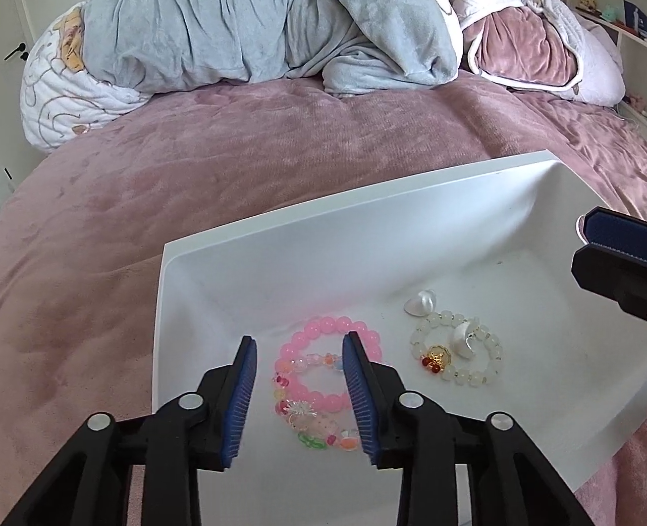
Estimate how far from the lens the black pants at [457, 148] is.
I'd need a view that shows the black pants, and this one doesn't.
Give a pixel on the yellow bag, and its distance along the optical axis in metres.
I can't answer that: there isn't a yellow bag in the photo.
